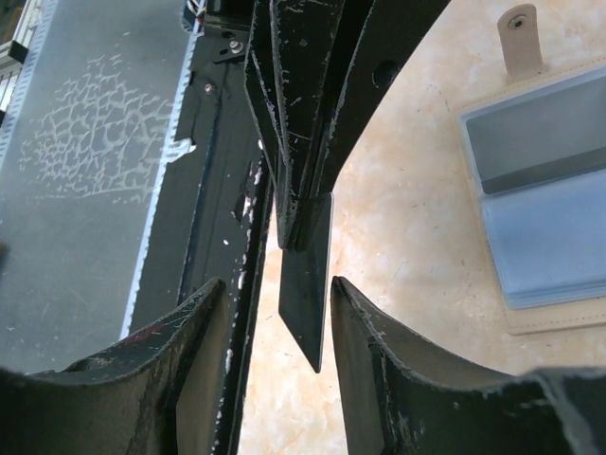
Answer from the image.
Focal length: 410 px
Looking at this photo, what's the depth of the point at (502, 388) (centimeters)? Approximately 3.5 centimeters.
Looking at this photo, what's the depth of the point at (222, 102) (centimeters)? Approximately 40.7 centimeters.
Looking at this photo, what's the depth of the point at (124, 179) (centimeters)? Approximately 44.0 centimeters.
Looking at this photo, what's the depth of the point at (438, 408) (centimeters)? Approximately 4.6 centimeters.
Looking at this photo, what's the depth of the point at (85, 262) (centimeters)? Approximately 42.9 centimeters.
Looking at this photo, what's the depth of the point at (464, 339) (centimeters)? Approximately 24.9 centimeters.
